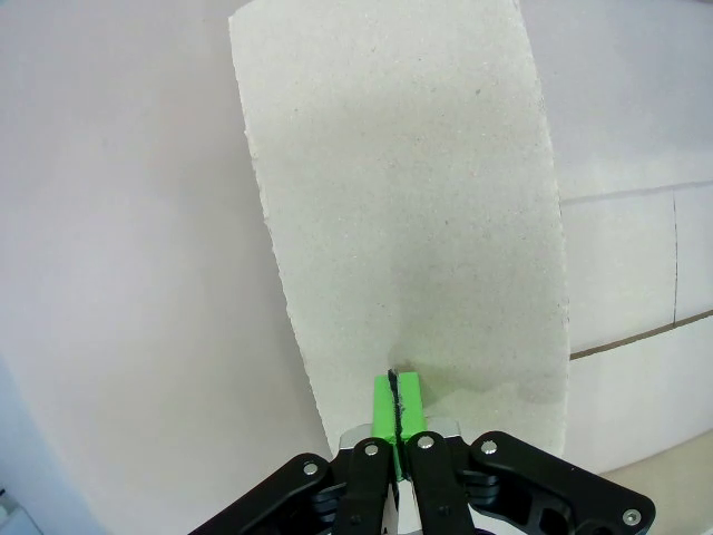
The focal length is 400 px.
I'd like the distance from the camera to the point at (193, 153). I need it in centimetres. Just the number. 22.2
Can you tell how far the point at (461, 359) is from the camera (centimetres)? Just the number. 13.8
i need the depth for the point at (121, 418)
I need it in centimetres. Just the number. 29.5
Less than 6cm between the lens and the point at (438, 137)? no
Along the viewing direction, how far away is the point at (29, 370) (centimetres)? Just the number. 30.5
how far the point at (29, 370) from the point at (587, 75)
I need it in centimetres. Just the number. 51.9
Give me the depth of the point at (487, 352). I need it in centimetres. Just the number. 13.4
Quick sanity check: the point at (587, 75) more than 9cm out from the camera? yes
